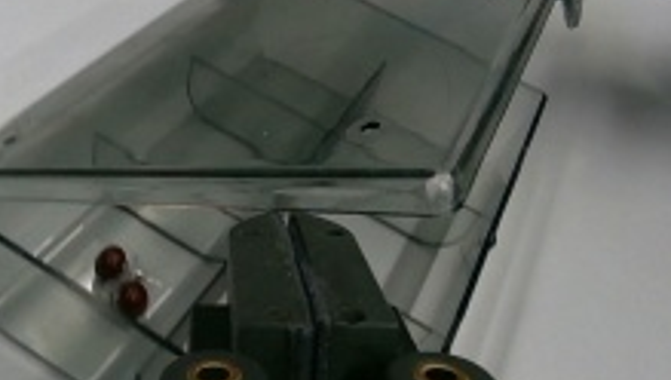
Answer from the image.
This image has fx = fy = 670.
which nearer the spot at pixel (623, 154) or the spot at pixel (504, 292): The spot at pixel (504, 292)
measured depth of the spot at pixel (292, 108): 0.286 m
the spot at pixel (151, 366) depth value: 0.149 m
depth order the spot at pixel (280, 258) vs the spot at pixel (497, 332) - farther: The spot at pixel (497, 332)
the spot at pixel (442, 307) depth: 0.240 m
